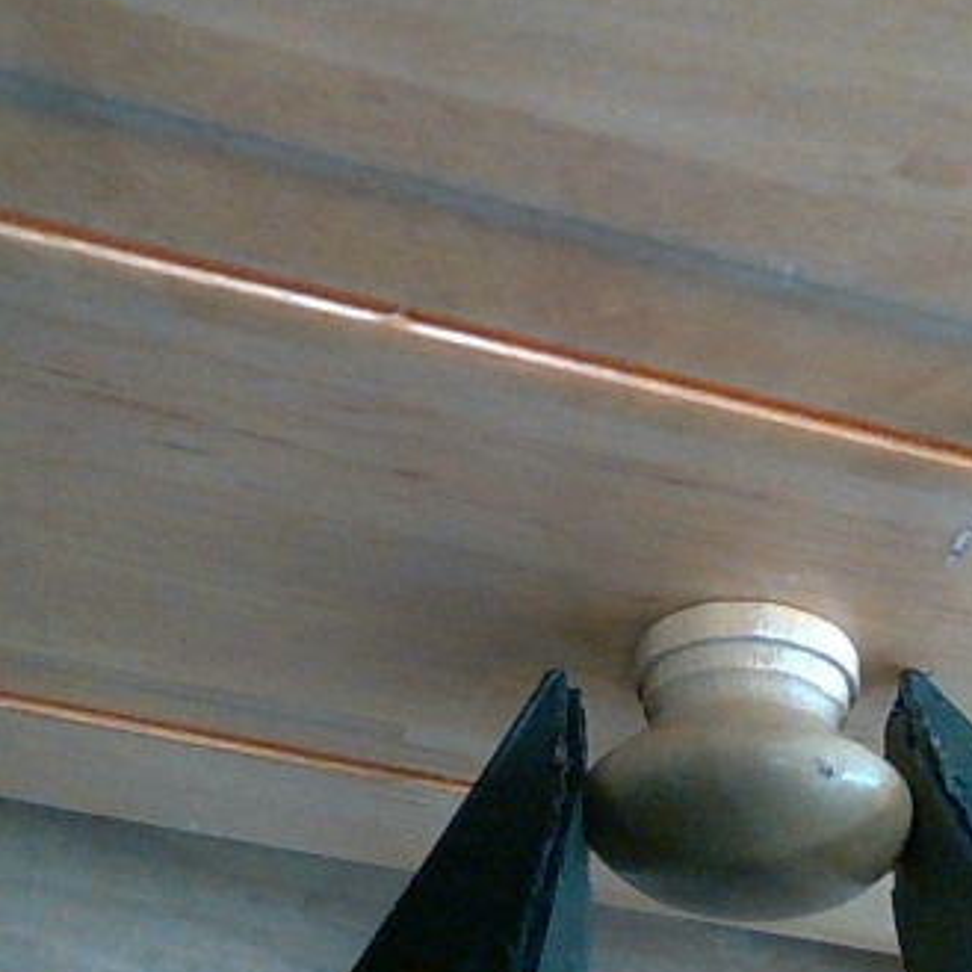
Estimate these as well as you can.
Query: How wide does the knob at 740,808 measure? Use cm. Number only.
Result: 2.0
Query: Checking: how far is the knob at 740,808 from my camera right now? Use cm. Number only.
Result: 8.1
